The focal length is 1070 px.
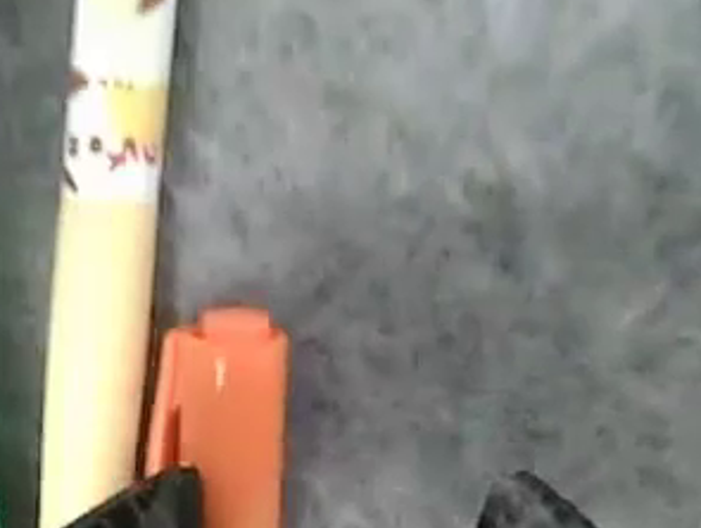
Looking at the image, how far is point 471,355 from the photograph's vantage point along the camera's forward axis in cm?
12.6

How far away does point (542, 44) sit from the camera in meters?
0.122

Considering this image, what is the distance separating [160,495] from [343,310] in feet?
0.099

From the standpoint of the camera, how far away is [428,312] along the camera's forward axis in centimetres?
12.6

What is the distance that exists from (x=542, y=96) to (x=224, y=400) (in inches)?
1.94

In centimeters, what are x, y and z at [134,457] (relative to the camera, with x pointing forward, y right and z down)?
(12.4, -2.6, 2.3)

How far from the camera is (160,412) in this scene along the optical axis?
124mm

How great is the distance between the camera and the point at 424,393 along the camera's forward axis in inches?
4.99

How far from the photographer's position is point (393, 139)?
12.3cm

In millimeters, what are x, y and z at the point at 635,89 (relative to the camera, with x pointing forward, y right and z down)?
(122, 31, -19)

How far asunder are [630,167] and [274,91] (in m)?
0.041

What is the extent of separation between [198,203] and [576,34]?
46mm

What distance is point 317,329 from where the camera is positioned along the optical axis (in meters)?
0.126

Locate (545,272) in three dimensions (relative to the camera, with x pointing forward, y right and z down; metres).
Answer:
(0.125, 0.022, 0.001)

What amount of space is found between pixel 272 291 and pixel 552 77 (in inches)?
1.57

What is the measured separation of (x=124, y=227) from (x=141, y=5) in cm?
2.3

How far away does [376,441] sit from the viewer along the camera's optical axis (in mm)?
128

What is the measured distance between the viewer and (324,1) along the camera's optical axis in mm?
122
